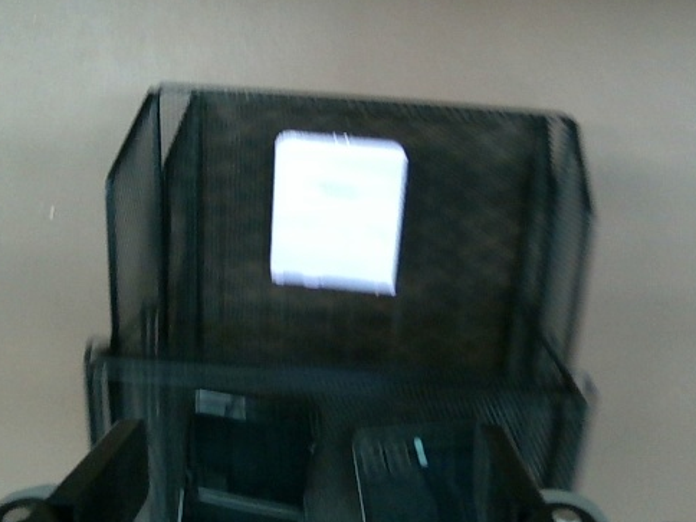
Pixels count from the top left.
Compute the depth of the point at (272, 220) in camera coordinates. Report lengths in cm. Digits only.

41

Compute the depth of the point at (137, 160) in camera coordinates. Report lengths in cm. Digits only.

30

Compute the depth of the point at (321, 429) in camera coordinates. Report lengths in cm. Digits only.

30

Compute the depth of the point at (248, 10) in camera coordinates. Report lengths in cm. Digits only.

37

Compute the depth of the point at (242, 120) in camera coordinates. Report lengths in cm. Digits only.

39

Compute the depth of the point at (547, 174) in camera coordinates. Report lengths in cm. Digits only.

37

